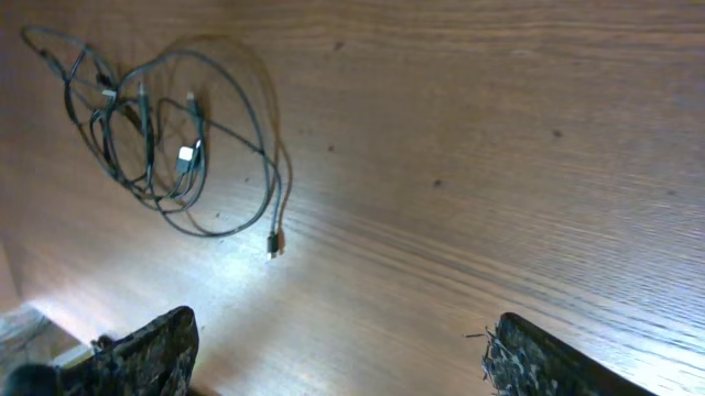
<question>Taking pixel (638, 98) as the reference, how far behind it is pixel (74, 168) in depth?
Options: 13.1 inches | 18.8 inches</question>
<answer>13.1 inches</answer>
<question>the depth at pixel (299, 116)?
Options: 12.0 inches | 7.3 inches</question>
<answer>12.0 inches</answer>
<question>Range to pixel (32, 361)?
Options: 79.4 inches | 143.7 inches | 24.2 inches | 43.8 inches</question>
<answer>79.4 inches</answer>
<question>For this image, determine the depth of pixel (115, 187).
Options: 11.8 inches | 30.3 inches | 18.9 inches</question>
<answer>18.9 inches</answer>
